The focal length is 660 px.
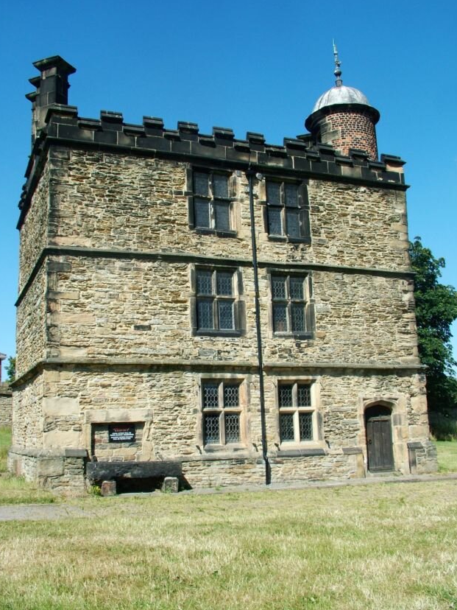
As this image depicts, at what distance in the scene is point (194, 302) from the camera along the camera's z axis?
16.4 metres

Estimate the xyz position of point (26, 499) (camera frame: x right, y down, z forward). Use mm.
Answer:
(-3755, 3612, 12342)

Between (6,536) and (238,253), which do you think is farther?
(238,253)

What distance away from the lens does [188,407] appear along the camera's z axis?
1575 centimetres

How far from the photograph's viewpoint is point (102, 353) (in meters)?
15.2

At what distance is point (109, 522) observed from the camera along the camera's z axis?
378 inches

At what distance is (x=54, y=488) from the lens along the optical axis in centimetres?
1396

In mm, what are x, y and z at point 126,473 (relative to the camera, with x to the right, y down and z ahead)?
(-2176, 3602, 14247)

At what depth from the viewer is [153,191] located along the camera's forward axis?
54.3 feet

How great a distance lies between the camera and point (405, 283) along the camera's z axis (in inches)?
743

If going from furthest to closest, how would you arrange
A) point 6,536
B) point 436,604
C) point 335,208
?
1. point 335,208
2. point 6,536
3. point 436,604

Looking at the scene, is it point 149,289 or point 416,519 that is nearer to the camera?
point 416,519

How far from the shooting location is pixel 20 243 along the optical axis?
20.7 m

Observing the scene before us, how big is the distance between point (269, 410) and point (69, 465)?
5082mm

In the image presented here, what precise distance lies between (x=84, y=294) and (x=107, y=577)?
969 cm

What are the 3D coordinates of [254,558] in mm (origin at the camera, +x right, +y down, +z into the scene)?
(283, 2702, 7108)

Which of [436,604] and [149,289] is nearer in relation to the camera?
[436,604]

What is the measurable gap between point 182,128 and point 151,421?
24.6 ft

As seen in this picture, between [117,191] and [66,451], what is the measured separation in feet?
20.5

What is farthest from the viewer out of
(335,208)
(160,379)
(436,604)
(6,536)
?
(335,208)

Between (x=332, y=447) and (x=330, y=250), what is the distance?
5220 mm

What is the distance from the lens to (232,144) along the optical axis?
17.8 metres

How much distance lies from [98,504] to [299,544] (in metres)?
5.64
